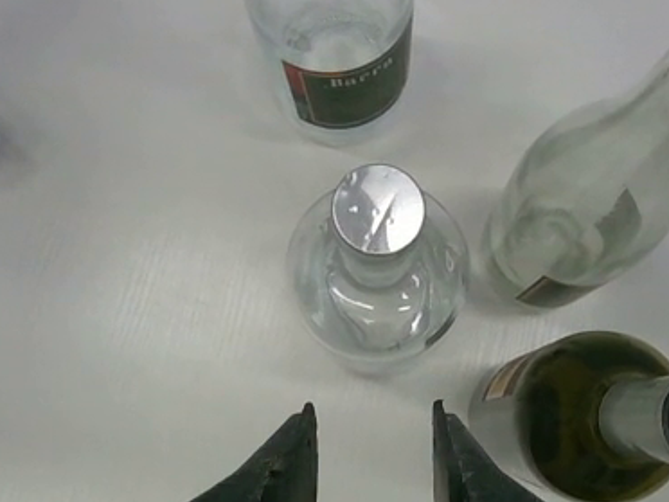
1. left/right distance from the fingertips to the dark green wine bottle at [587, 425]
Right 7.6 cm
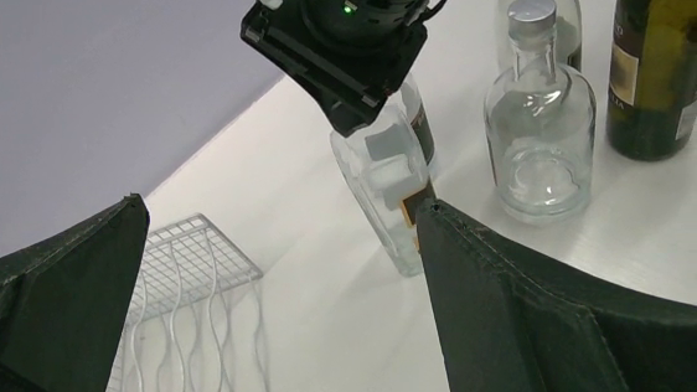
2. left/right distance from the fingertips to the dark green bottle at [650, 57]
Right 29.6 cm
